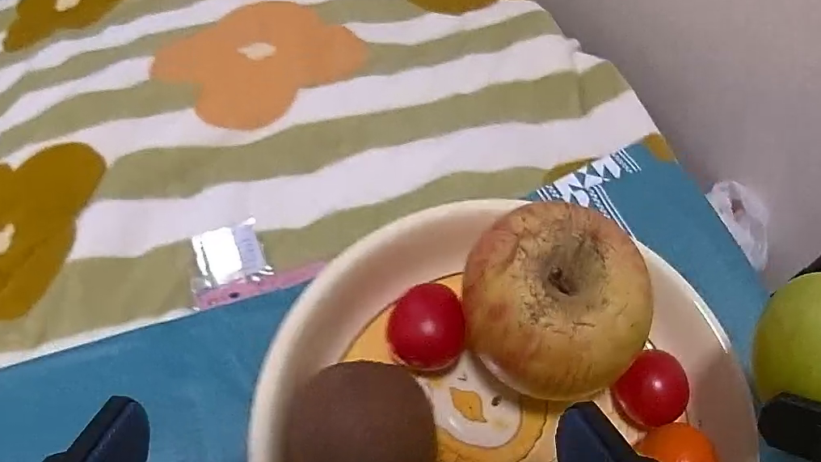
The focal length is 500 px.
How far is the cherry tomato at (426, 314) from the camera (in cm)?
18.9
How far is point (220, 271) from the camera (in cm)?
43.8
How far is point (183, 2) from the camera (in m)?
0.697
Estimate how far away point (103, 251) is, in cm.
43.1
